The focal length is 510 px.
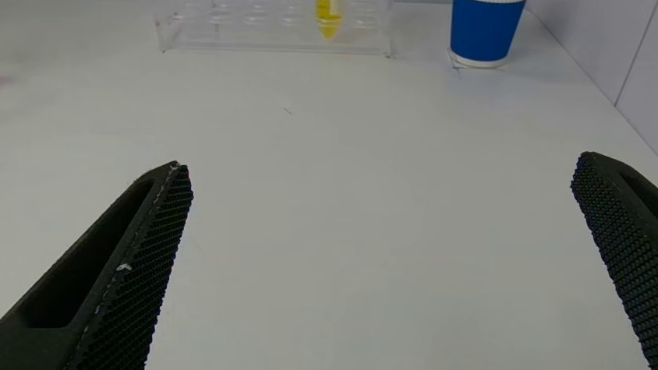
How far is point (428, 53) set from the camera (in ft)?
1.75

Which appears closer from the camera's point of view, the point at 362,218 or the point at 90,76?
the point at 362,218

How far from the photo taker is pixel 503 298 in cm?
27.4

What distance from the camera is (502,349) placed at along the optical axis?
0.811 ft

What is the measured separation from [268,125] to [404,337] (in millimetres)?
220

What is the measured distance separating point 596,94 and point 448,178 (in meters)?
0.21

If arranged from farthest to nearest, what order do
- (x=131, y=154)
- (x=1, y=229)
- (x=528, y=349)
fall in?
(x=131, y=154), (x=1, y=229), (x=528, y=349)

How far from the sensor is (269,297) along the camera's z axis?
27.3 cm

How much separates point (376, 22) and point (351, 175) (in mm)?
242

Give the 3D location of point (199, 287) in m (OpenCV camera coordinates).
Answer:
(-0.070, 0.056, 0.277)

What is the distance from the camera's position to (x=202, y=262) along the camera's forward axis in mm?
292

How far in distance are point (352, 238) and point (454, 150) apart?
5.06 inches

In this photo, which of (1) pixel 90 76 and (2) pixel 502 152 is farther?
(1) pixel 90 76

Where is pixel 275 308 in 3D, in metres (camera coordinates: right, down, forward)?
(-0.028, 0.065, 0.266)

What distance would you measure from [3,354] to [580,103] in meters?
0.48

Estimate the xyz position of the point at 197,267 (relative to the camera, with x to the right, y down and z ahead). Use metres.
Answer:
(-0.074, 0.047, 0.289)

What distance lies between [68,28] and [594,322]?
1.901 ft

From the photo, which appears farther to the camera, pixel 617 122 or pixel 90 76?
pixel 90 76

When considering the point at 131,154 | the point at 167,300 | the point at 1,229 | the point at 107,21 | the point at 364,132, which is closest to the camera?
the point at 167,300

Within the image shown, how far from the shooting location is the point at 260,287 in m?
0.28

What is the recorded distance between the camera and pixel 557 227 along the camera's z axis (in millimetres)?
320

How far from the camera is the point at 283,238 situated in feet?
1.01

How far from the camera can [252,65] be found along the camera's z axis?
49.9 centimetres
